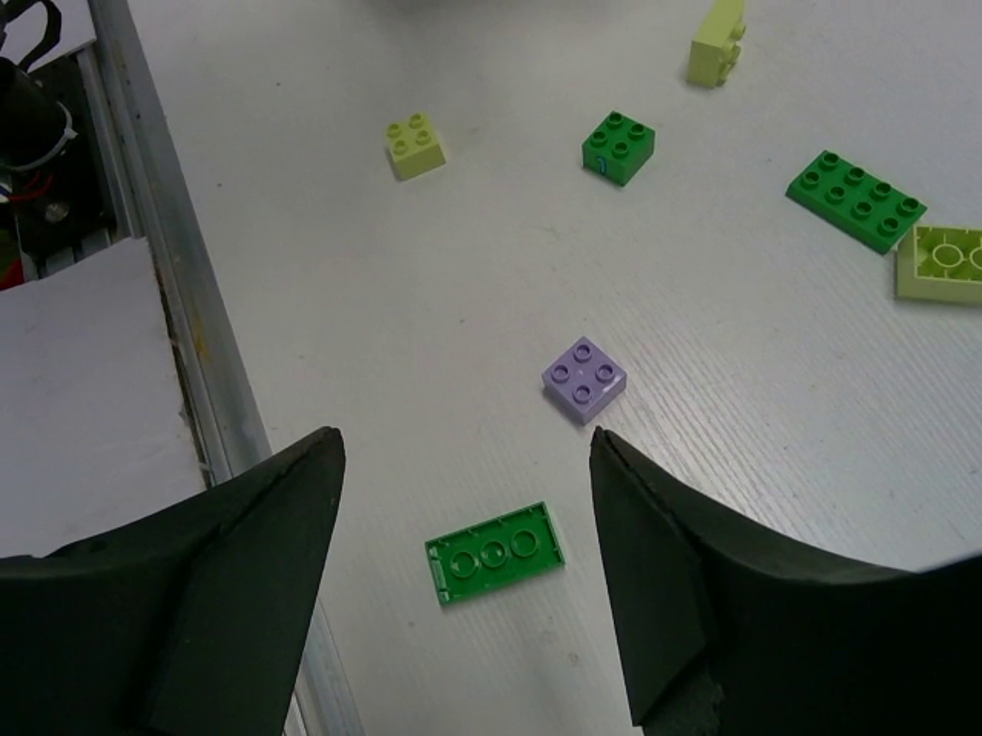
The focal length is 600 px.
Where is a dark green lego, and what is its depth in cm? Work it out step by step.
Location: (833, 187)
Endpoints: (806, 169), (906, 232)
Size in pixels = √((906 - 806)² + (232 - 169)²) = 118 px
True size ≈ 6.2 cm
Depth = focal length · true size / size in pixels = 600 · 6.2 / 118 = 31.5 cm
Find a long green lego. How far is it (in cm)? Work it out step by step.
Location: (488, 555)
Endpoints: (433, 575), (555, 533)
Size in pixels = √((555 - 433)² + (575 - 533)²) = 129 px
True size ≈ 6.4 cm
Depth = focal length · true size / size in pixels = 600 · 6.4 / 129 = 29.8 cm
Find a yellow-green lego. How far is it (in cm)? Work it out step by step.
Location: (714, 52)
Endpoints: (694, 36), (741, 47)
Size in pixels = √((741 - 694)² + (47 - 36)²) = 48 px
True size ≈ 3.0 cm
Depth = focal length · true size / size in pixels = 600 · 3.0 / 48 = 37.5 cm
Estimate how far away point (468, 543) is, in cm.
30.2
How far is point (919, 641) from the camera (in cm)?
4.2
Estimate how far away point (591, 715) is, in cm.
27.1
